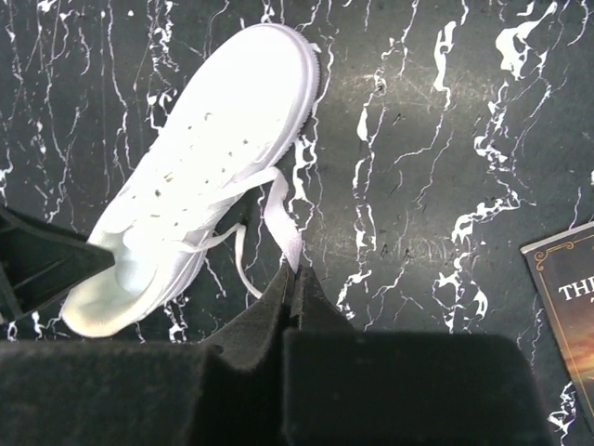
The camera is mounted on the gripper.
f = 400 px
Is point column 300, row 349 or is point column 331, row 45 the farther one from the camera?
Point column 331, row 45, I'd say.
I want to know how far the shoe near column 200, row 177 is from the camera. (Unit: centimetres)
31.7 cm, roughly.
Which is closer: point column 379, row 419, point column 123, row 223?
Point column 379, row 419 is closer.
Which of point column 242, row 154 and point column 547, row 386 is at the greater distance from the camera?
Point column 547, row 386 is farther.
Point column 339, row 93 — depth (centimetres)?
Point column 339, row 93 sits about 34.1 cm away.
